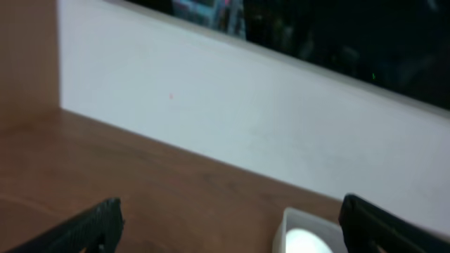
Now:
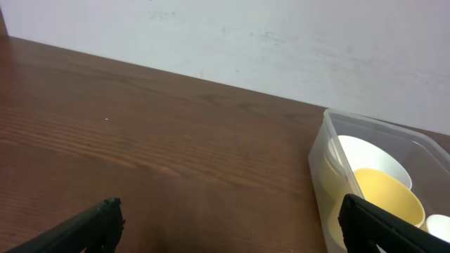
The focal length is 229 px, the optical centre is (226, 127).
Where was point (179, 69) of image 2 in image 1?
[185, 146]
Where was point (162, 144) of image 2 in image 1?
[163, 221]
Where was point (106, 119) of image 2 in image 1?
[125, 194]
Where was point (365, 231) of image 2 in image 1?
on the gripper
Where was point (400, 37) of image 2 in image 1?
[357, 145]
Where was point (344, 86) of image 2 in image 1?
[315, 174]
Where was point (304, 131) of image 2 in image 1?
[276, 213]
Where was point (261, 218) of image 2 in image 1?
out of view
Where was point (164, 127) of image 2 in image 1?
[167, 204]
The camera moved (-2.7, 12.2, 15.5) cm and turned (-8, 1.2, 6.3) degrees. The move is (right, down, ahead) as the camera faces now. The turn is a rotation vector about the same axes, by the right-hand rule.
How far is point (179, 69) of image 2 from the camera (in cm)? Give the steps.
In image 1: (185, 146)
Lens distortion: small
Corrected for the turn = (185, 146) rotated by (8, -1.2, -6.3) degrees = (181, 119)
Disparity in y = 119 − 69 = 50 px
Pixels from centre = 119 − 127 = -8 px
Depth = (focal length × move down − pixels from centre × move ahead) ÷ disparity = (229 × 12.2 − (-8) × 15.5) ÷ 50 = (2793.8 − (-124)) ÷ 50 = 2917.8 ÷ 50 = 58.4 cm
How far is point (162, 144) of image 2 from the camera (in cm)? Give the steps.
In image 1: (163, 221)
Lens distortion: small
Corrected for the turn = (163, 221) rotated by (8, -1.2, -6.3) degrees = (169, 192)
Disparity in y = 192 − 144 = 48 px
Pixels from centre = 192 − 127 = 65 px
Depth = (focal length × move down − pixels from centre × move ahead) ÷ disparity = (229 × 12.2 − 65 × 15.5) ÷ 48 = (2793.8 − 1007.5) ÷ 48 = 1786.3 ÷ 48 = 37.2 cm
